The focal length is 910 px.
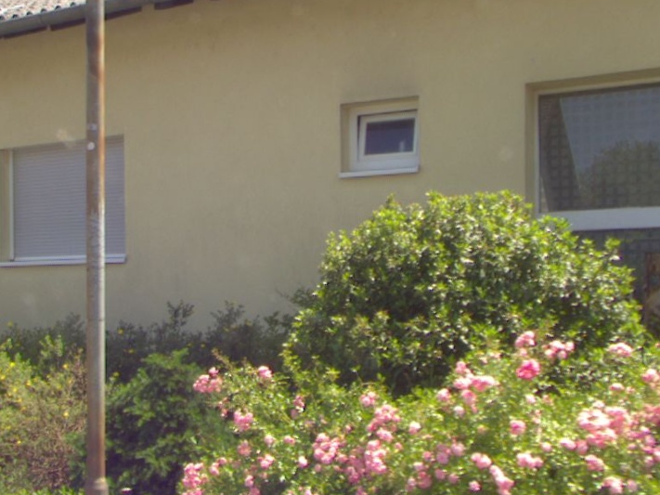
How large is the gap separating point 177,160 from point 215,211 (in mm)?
625

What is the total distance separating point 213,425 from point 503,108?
3619mm

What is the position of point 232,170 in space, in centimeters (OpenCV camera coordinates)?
(-91, -69, 845)

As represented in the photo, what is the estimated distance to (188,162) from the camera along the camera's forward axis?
8.60 metres

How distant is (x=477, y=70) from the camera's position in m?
7.70

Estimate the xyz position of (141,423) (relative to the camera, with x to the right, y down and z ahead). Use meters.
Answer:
(-1.15, 1.03, 5.45)

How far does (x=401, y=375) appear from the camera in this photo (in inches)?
180

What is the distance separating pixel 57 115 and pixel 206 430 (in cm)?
503

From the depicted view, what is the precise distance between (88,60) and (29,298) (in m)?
6.06

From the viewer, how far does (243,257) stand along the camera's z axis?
8.39 metres

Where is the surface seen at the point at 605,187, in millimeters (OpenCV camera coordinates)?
(2115, -447, 7723)

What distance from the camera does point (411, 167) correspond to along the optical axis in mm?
8070

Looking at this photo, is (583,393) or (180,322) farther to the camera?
(180,322)

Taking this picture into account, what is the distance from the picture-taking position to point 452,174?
7.72m

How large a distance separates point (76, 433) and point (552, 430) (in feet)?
10.6

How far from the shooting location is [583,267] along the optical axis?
4.99m

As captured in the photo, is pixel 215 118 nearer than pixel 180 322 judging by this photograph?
No

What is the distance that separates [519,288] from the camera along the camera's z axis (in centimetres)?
486

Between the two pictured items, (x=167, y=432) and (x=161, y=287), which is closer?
(x=167, y=432)

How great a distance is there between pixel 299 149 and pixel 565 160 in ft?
7.13

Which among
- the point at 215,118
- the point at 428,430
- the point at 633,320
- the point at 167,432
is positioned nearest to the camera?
the point at 428,430

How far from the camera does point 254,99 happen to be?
8.37m

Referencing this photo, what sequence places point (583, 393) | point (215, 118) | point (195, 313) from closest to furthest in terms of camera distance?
point (583, 393)
point (195, 313)
point (215, 118)
